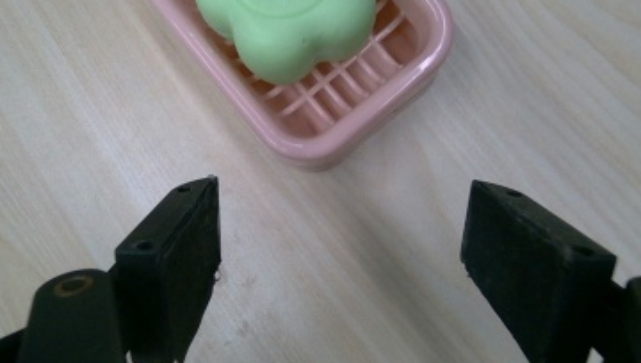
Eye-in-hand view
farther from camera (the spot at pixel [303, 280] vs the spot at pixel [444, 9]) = The spot at pixel [303, 280]
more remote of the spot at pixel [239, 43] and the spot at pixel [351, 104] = The spot at pixel [351, 104]
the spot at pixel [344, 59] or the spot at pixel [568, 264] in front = The spot at pixel [568, 264]
